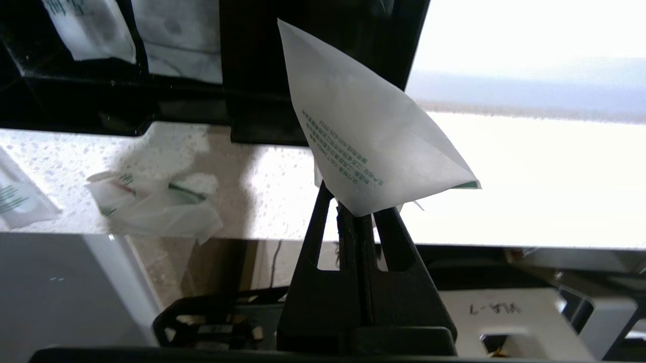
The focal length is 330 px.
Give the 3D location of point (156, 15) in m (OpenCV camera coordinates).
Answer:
(-0.082, -0.083, 0.161)

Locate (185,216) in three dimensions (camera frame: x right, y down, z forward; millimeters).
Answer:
(-101, 23, 242)

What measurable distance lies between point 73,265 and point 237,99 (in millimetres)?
786

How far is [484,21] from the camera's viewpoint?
192 millimetres

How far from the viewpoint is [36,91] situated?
0.176 meters

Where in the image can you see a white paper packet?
(374, 141)

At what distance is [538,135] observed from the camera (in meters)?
0.244

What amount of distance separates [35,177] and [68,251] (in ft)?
1.993

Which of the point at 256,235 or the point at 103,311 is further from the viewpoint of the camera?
the point at 103,311

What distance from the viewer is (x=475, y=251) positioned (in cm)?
46.8

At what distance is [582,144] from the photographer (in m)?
0.255

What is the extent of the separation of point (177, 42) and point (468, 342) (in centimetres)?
37.8

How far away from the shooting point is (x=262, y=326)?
418 millimetres

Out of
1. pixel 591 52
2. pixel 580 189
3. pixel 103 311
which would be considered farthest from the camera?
pixel 103 311

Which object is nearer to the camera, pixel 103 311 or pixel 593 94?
pixel 593 94

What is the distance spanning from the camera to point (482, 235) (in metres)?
0.295

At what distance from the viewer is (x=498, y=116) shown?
230mm

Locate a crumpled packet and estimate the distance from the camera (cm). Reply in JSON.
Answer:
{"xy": [156, 204], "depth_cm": 23.7}

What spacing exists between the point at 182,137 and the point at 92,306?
2.903 ft
